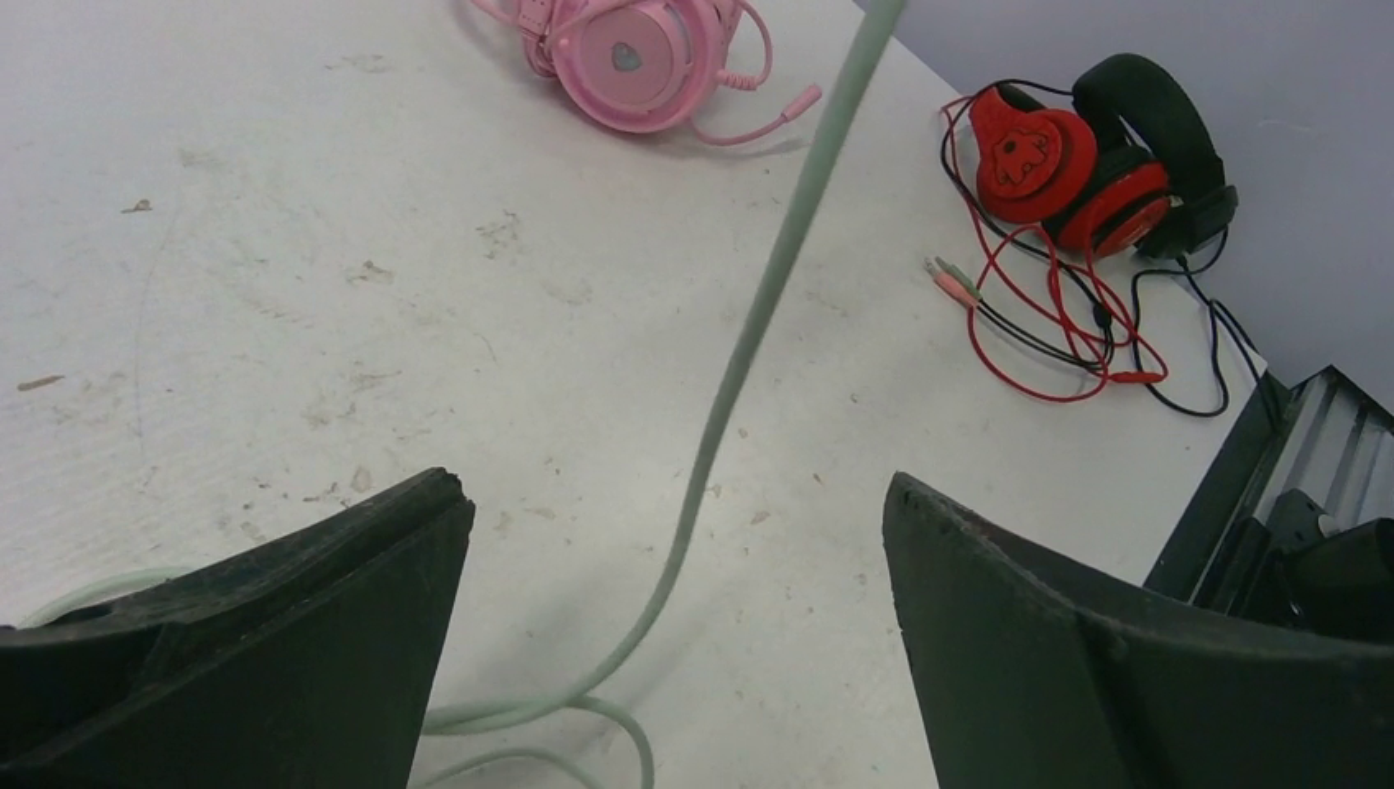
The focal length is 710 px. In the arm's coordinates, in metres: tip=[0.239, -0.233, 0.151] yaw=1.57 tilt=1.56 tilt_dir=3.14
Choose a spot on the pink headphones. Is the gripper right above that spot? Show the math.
Pink headphones: at (632, 53)
Spot straight below the gripper: (538, 678)
Error right in the image ≈ -0.009 m (measured in the arm's xy plane; from this camera angle, the point appears right of the landing spot)
Error up in the image ≈ 0.320 m
Image right, in the arm's axes = (cos(yaw), sin(yaw)) = (cos(1.57), sin(1.57)) = (0.001, 1.000)
Image up, in the arm's axes = (-sin(yaw), cos(yaw)) = (-1.000, 0.001)
Move = error right × image right + error up × image up = -0.009 × (0.001, 1.000) + 0.320 × (-1.000, 0.001) = (-0.320, -0.009) m
New position = tip + move = (0.239, -0.233) + (-0.320, -0.009) = (-0.081, -0.242) m
Length of the move = √((-0.320)² + (-0.009)²) = 0.320 m
Lined up (within 0.02 m)? 0.320 ≥ 0.02, so no
